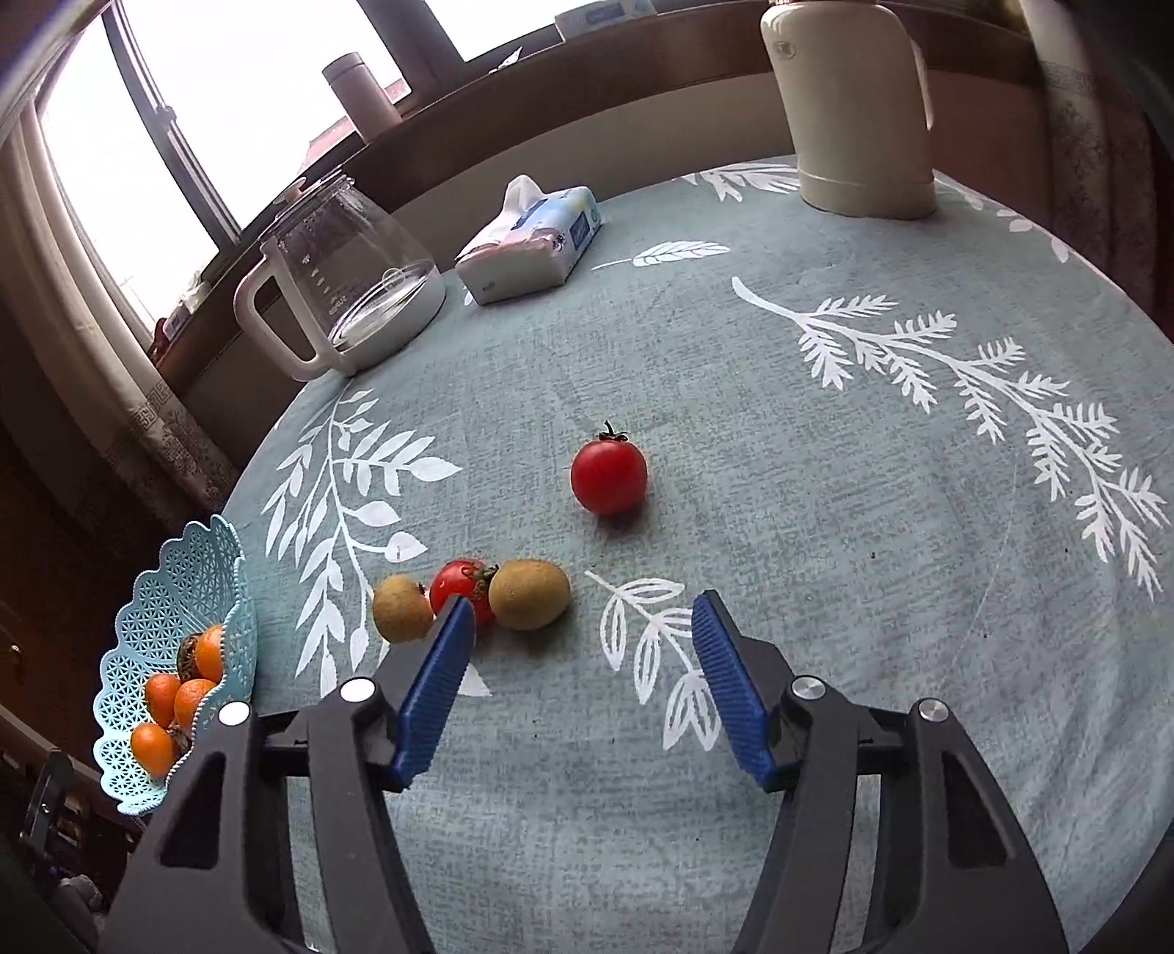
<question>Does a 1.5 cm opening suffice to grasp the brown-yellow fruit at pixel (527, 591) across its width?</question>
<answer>No.</answer>
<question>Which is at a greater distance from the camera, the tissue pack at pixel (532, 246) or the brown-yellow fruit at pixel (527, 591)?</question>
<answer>The tissue pack is further away.</answer>
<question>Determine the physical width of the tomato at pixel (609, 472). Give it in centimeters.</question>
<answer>Probably around 3.0 cm.</answer>
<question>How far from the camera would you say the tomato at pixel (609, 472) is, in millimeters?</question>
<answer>That's 164 mm.</answer>
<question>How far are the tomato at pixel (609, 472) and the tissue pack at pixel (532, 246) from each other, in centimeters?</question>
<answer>Around 23.5 cm.</answer>
